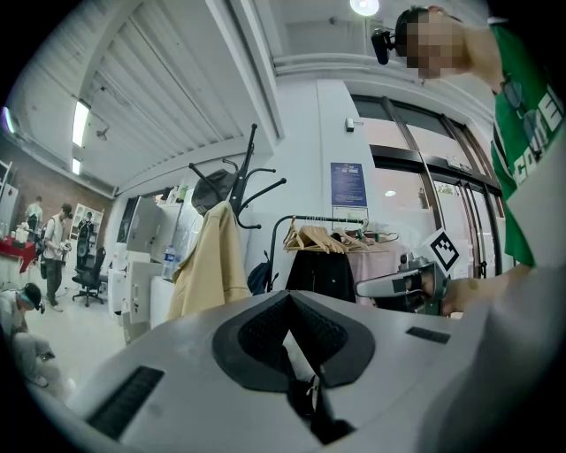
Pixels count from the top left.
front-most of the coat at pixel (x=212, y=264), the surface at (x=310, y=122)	coat at pixel (x=212, y=264)
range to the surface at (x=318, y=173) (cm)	117.6
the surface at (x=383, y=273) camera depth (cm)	68.1
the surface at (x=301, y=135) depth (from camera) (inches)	54.1
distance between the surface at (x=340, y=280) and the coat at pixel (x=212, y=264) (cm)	60.4
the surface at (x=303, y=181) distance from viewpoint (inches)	46.7
